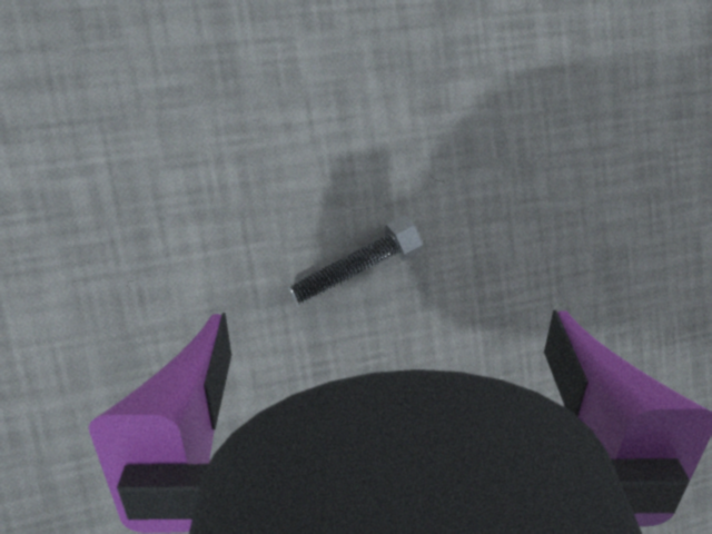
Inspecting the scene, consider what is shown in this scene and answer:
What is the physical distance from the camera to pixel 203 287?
0.21 metres

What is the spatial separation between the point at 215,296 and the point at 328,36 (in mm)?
94

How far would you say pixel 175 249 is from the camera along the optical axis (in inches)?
7.99

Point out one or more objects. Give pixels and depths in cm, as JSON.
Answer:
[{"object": "bolt", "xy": [362, 259], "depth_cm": 20.9}]

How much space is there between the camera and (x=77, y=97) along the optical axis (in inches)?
7.51

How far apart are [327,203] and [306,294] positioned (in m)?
0.03

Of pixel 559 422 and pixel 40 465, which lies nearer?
pixel 559 422

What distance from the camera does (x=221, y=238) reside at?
0.676ft

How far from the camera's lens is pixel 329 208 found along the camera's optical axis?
21.4 cm

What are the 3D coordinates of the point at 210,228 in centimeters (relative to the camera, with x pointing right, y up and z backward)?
(-4.7, 1.3, -20.5)

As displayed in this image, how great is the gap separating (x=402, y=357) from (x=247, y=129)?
0.314 ft

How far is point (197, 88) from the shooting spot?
0.653 ft

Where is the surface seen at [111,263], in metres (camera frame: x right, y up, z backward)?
(-0.077, 0.001, -0.199)

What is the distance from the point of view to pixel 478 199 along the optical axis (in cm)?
22.7

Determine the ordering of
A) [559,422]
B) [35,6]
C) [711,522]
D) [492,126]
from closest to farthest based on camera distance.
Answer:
[559,422], [35,6], [492,126], [711,522]

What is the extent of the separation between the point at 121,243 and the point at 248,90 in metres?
0.06

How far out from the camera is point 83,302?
0.20m

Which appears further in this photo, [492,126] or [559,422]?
[492,126]
